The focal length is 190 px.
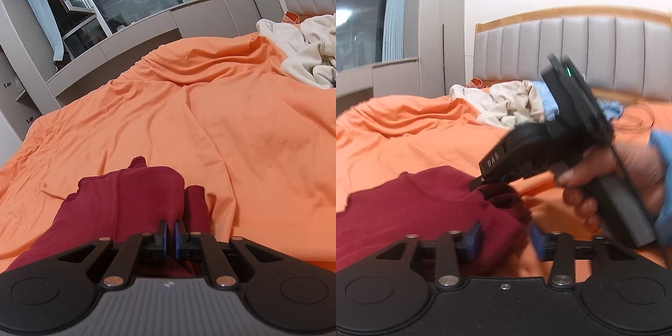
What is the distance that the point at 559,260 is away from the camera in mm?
71

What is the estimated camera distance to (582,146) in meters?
0.14

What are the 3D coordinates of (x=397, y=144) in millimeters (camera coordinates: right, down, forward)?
(-319, -72, 515)

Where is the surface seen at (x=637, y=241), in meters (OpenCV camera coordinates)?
(0.103, 0.056, 0.115)

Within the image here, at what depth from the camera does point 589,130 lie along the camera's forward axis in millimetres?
121

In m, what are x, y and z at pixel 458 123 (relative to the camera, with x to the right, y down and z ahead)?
(-0.166, -0.162, 0.679)

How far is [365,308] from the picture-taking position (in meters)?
0.04

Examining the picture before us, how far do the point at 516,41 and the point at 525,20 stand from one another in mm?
187

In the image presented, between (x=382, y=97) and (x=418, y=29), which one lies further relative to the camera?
(x=418, y=29)

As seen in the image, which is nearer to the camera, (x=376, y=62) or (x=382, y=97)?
(x=382, y=97)

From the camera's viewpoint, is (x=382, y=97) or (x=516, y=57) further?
(x=516, y=57)

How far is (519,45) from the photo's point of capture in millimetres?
1079

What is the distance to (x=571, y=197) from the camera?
0.510 feet

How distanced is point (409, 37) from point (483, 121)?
1.75 metres

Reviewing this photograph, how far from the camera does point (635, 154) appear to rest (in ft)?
0.42

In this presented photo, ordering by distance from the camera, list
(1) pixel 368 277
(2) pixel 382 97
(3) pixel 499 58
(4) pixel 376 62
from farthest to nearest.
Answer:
(4) pixel 376 62, (3) pixel 499 58, (2) pixel 382 97, (1) pixel 368 277

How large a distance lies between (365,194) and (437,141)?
273mm

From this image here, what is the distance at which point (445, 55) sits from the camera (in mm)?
1662

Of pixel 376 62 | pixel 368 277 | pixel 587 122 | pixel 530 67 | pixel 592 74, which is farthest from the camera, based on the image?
pixel 376 62

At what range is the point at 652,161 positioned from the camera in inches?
4.80

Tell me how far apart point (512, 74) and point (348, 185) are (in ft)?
3.85

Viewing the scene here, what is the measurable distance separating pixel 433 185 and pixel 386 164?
0.27 metres

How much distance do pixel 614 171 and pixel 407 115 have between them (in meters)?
0.79
